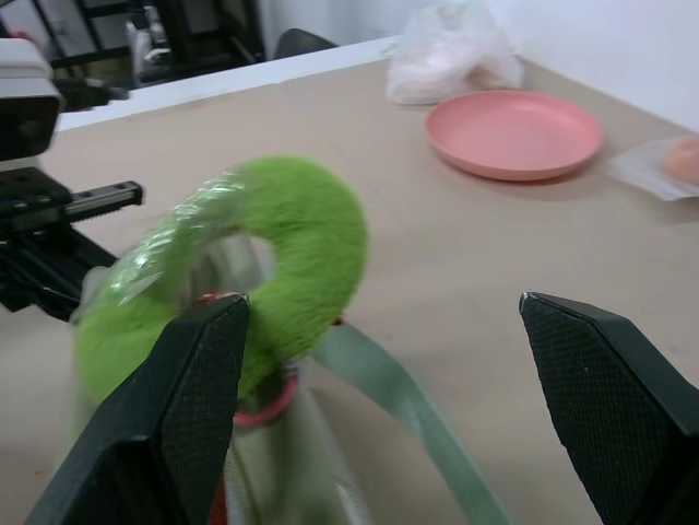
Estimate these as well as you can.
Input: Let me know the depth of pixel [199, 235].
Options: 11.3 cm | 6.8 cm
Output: 11.3 cm
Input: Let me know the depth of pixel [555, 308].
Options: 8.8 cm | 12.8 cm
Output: 8.8 cm
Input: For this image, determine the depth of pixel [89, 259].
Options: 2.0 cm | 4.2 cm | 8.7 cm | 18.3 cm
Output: 18.3 cm
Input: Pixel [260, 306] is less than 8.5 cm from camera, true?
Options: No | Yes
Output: No
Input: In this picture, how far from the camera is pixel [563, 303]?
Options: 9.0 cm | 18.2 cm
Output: 9.0 cm
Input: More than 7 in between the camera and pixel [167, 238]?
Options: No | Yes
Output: No
